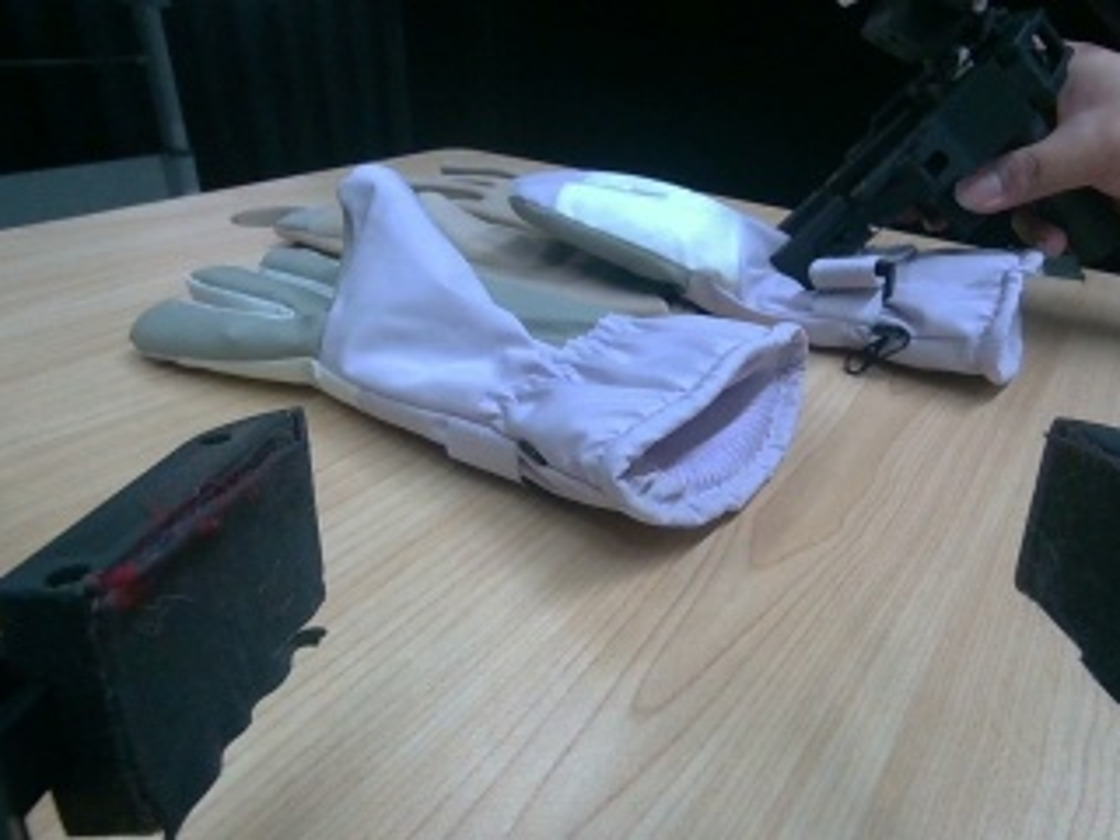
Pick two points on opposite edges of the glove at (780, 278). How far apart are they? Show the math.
Real size ≈ 19.6 cm
Edge pixels: (555, 235), (1015, 324)
Size in pixels = √((1015 − 555)² + (324 − 235)²) = 469 px
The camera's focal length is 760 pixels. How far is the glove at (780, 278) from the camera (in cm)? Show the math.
Depth = focal length × real size / size in pixels = 760 × 19.6 / 469 = 31.8 cm
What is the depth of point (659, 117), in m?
0.726
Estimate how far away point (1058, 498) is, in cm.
8.9
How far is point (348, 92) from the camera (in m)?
1.330
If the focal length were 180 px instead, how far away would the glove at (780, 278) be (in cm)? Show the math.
Depth = focal length × real size / size in pixels = 180 × 19.6 / 469 = 7.5 cm
